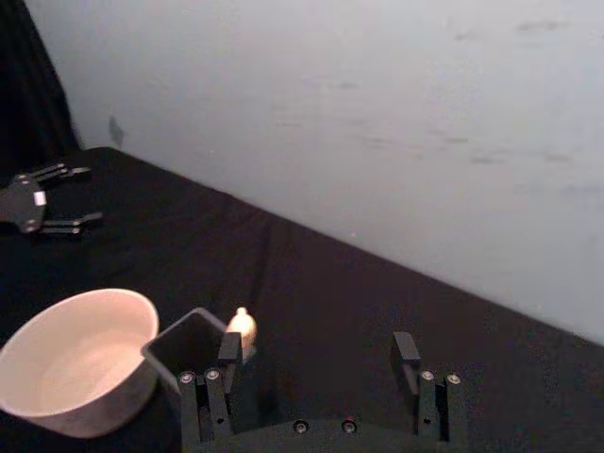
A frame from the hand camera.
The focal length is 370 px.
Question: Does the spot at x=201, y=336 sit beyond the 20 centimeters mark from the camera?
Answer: Yes

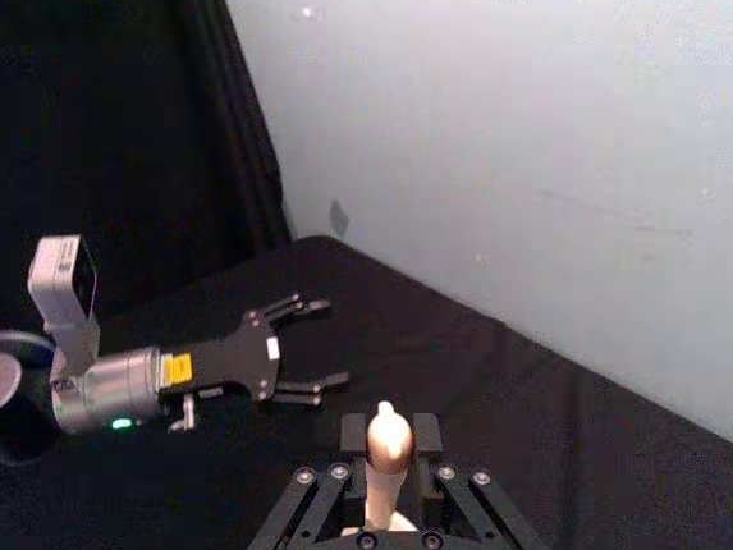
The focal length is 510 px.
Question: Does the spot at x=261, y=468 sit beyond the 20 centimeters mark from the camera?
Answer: Yes

